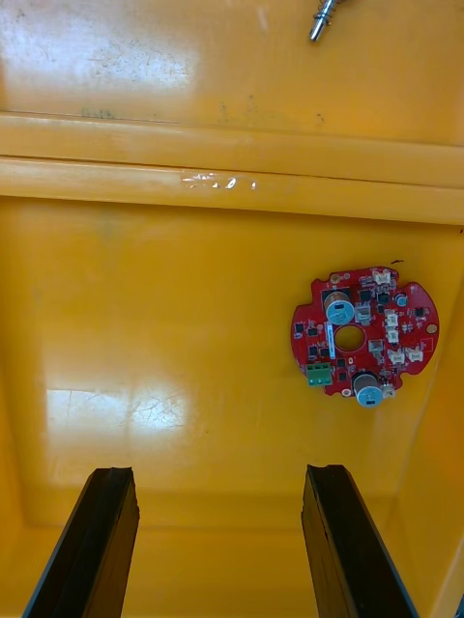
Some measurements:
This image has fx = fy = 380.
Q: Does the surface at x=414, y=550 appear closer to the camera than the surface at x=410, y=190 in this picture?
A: No.
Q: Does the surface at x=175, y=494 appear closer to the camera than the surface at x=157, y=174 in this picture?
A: No.
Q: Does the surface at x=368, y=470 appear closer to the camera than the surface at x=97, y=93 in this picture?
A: No.
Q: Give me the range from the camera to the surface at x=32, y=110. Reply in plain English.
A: It's 0.202 meters away.
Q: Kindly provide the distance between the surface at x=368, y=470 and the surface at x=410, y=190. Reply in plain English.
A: About 0.231 meters apart.
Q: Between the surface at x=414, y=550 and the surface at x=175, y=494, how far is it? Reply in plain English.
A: The distance is about 0.185 meters.
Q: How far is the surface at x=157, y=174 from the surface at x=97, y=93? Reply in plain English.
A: Somewhere around 0.085 meters.
